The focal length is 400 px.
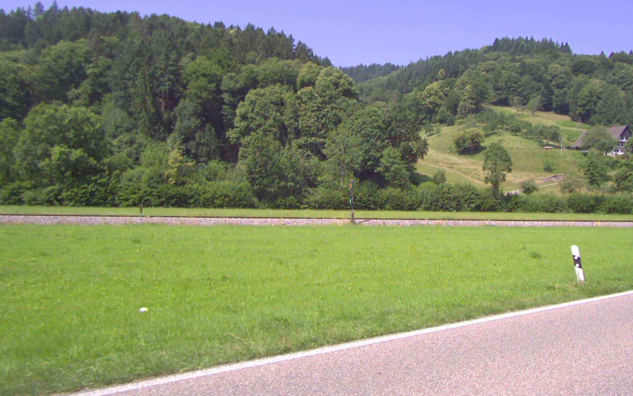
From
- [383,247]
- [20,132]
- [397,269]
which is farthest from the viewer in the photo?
[20,132]

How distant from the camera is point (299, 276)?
12.1 m

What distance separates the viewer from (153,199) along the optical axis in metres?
68.2

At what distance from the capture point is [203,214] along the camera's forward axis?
42.2m

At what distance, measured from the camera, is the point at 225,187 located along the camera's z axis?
238 feet

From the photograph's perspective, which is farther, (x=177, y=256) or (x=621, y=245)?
(x=621, y=245)

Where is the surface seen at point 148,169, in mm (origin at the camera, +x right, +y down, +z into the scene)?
(-29143, -4701, 70173)

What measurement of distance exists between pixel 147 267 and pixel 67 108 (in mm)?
69918

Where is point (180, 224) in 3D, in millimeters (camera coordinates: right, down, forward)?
(-12262, 2313, 36229)

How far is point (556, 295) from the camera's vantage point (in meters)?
7.17

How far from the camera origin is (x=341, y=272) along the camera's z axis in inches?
502

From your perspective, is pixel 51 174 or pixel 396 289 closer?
pixel 396 289

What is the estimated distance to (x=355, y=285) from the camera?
34.8 ft

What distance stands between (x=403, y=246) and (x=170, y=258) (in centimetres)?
1194

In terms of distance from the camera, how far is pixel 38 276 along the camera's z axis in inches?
432

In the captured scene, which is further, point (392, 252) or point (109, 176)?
point (109, 176)

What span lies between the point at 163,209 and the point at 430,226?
31.8m

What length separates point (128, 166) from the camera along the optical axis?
239 ft

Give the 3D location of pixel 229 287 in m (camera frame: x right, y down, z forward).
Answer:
(-2.28, 2.25, 10.43)

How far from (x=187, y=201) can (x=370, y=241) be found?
2117 inches

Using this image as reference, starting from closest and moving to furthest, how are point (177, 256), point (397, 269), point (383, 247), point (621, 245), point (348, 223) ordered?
point (397, 269), point (177, 256), point (383, 247), point (621, 245), point (348, 223)

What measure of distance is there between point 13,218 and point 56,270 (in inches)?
1298

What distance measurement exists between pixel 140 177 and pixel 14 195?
20648mm
